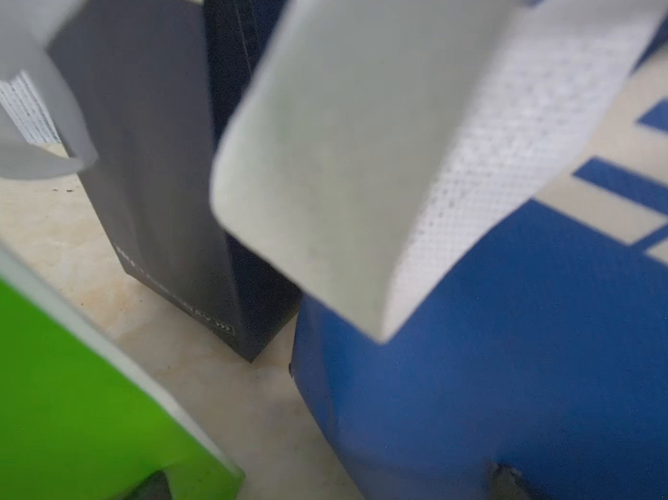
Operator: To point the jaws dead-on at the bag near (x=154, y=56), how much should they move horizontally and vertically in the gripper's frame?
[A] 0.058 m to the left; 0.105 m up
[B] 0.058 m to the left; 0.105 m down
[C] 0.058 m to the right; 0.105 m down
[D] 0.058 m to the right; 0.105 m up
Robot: [A] 0.058 m to the left; 0.105 m up
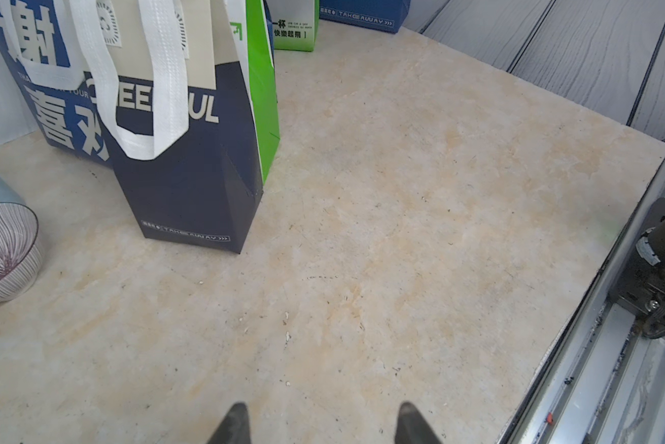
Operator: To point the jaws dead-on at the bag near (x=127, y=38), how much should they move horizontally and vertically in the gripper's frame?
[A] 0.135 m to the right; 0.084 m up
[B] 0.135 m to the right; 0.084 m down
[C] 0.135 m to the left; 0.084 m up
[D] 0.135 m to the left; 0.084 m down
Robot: [C] 0.135 m to the left; 0.084 m up
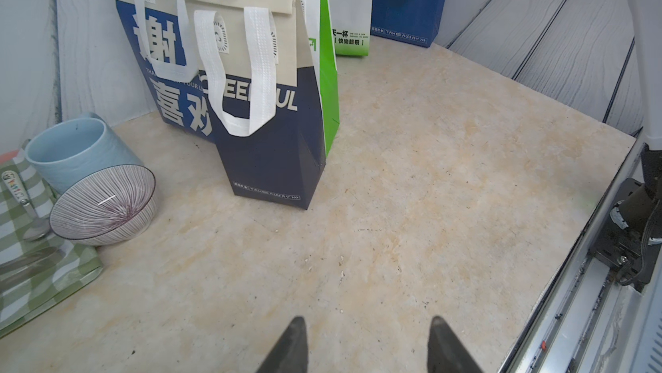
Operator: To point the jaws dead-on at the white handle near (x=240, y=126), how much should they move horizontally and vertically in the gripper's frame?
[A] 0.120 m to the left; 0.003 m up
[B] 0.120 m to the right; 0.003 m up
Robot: [A] 0.120 m to the left; 0.003 m up
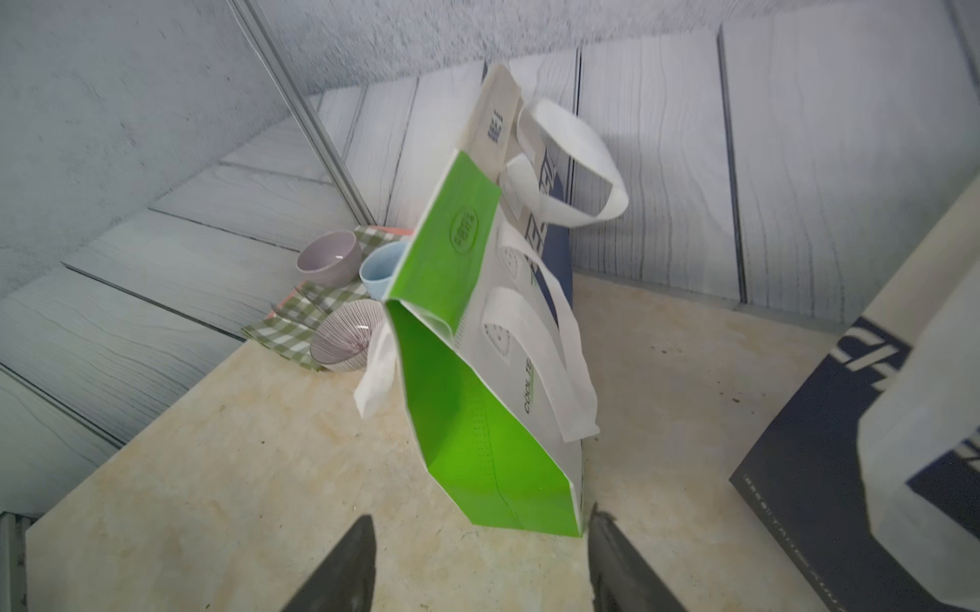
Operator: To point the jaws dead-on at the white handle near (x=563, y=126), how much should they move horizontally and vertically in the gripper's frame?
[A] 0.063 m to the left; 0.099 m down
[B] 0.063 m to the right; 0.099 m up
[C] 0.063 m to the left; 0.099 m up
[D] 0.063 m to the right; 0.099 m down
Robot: [B] 0.063 m to the right; 0.099 m up
